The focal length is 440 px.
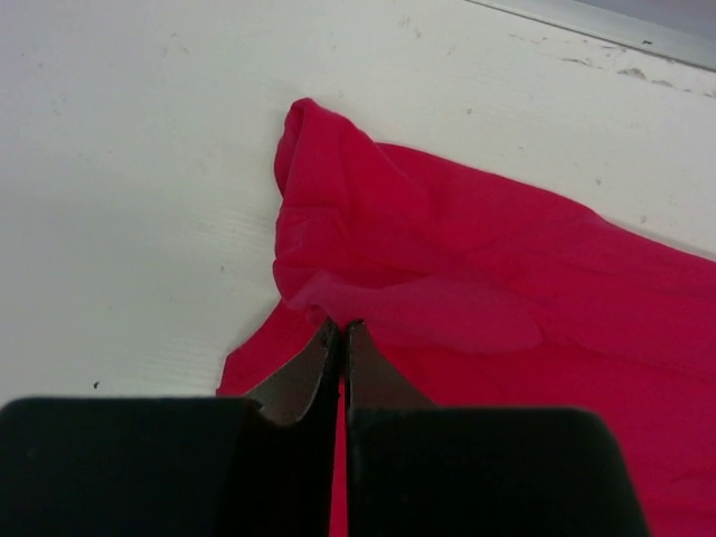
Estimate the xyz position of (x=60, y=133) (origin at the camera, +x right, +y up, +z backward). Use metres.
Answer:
(-0.195, 0.089, -0.276)

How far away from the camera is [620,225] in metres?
0.31

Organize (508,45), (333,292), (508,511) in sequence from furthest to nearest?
1. (508,45)
2. (333,292)
3. (508,511)

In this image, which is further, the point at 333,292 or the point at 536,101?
the point at 536,101

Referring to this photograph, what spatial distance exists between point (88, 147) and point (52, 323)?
0.384 ft

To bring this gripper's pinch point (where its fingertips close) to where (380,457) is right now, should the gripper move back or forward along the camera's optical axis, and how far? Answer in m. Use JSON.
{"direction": "back", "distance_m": 0.117}

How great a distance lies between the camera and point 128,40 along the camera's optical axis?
27.8cm

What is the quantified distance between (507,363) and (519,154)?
145 millimetres

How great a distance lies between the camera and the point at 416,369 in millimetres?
296

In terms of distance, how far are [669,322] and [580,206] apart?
0.339ft

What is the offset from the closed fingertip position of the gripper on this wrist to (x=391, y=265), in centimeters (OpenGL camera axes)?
(2.5, 2.9, -13.9)

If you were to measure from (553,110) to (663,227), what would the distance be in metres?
0.12

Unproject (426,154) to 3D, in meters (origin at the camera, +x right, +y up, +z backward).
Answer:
(0.041, 0.078, -0.291)

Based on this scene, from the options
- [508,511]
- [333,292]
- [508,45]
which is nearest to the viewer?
[508,511]

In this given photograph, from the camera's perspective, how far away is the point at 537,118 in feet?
1.00

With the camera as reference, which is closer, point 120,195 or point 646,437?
point 120,195

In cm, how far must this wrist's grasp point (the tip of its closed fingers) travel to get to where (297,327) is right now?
14.2

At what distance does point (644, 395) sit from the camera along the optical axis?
30.4 cm

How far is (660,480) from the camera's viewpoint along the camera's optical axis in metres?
0.31

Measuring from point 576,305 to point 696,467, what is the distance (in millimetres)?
152

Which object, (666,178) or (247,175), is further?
(666,178)

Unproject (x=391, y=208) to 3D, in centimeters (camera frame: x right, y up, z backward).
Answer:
(1.6, 4.1, -28.0)

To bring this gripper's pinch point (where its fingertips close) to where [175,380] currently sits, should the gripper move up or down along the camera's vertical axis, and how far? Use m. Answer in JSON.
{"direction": "down", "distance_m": 0.048}

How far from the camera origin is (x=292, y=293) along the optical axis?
28.3 centimetres

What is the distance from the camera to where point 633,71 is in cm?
30.8

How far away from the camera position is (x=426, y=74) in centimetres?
29.6

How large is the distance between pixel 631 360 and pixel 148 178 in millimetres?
350
